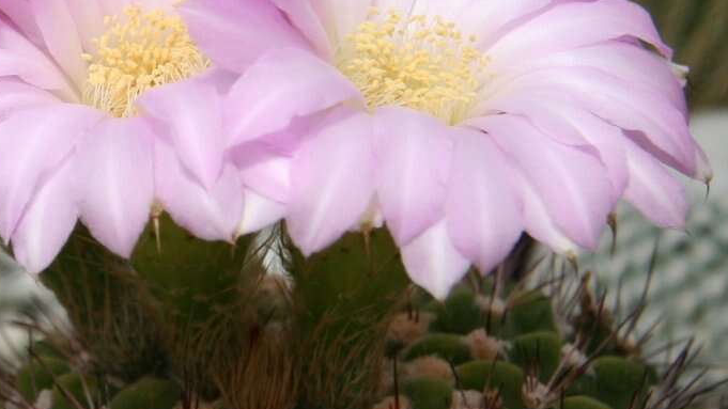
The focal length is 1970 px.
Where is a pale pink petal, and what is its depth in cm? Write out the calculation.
Location: (572, 31)
Edges: (486, 50), (647, 14)
Apparent size = sqrt((647 - 486)**2 + (50 - 14)**2) = 165 px
Real size ~ 2.2 cm
Distance = focal length * real size / apparent size = 1970 * 2.2 / 165 = 26.3 cm
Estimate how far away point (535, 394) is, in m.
0.285
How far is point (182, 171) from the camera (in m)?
0.235
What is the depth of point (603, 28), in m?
0.260
